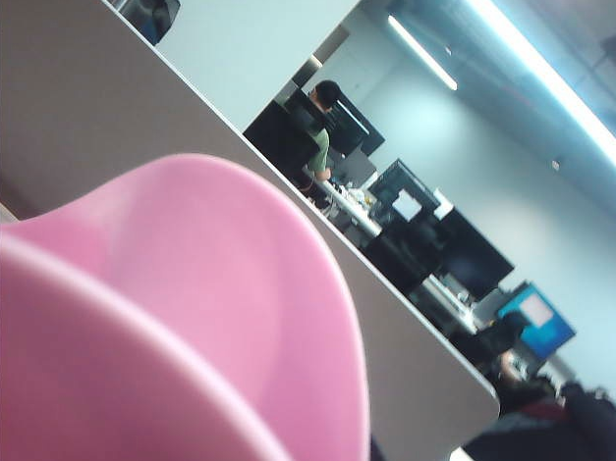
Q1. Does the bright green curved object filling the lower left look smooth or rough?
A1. It's pink, not green, and looks smooth.

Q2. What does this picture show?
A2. A tilted view of an office with desks, monitors and people working, with a smooth pink curved object close to the camera.

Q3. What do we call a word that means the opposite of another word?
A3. A word with the opposite meaning is called an antonym.

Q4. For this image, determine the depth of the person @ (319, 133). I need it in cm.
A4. 270cm

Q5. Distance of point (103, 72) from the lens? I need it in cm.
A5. 59cm

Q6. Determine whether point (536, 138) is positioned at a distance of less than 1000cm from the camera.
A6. yes

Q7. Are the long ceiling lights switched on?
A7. Yes, the long ceiling lights are glowing.

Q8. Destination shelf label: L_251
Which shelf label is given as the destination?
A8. L_251

